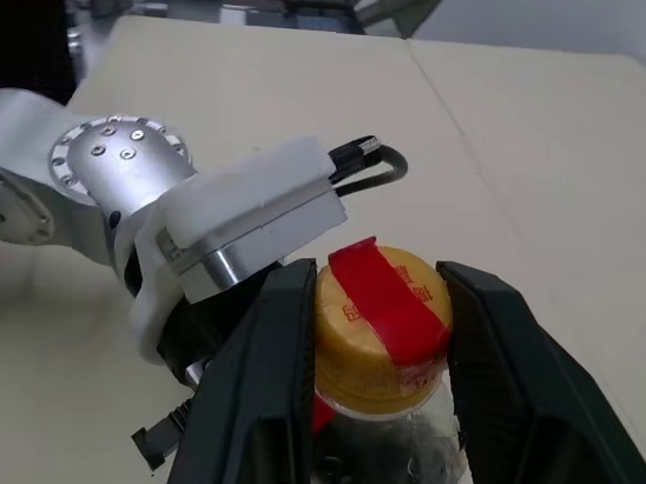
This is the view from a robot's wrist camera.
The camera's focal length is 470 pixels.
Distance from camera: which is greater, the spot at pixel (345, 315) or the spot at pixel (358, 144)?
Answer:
spot at pixel (358, 144)
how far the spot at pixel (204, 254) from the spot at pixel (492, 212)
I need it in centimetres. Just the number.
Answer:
32.4
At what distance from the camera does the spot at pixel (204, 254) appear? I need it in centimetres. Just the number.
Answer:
11.3
